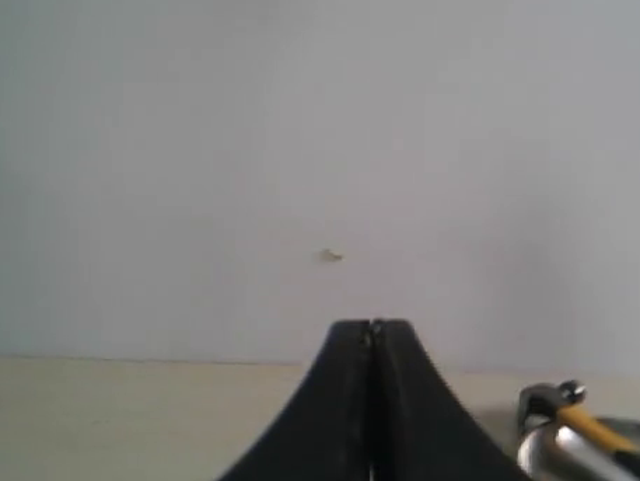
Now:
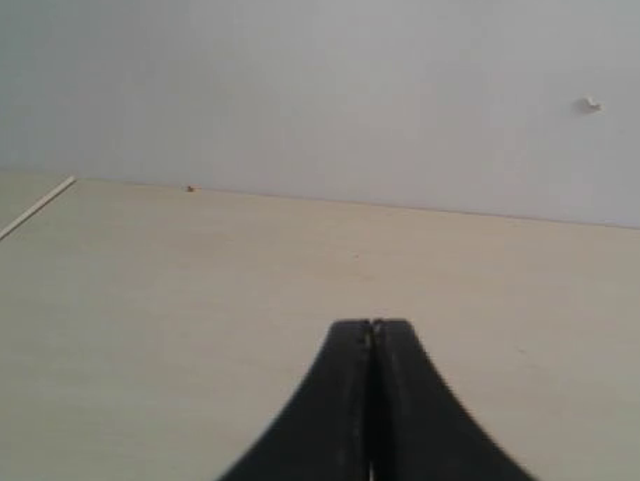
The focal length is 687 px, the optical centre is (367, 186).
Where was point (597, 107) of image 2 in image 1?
[339, 257]
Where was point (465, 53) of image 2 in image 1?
[217, 207]
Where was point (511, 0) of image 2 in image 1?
[259, 159]
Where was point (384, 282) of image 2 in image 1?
[125, 449]
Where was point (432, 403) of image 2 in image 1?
on the gripper
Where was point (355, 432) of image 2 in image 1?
on the gripper
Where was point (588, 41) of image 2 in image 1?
[330, 197]
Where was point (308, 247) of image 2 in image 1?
[39, 416]
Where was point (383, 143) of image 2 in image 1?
[132, 295]
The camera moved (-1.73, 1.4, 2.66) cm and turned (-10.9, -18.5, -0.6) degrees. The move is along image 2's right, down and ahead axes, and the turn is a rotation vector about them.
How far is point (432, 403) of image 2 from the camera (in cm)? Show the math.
Match in image 1: it moves with the camera, so can't triangulate
Depth by eye ≈ 8.8 cm
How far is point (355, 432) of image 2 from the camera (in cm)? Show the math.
Match in image 1: it moves with the camera, so can't triangulate
Depth by eye ≈ 8.1 cm
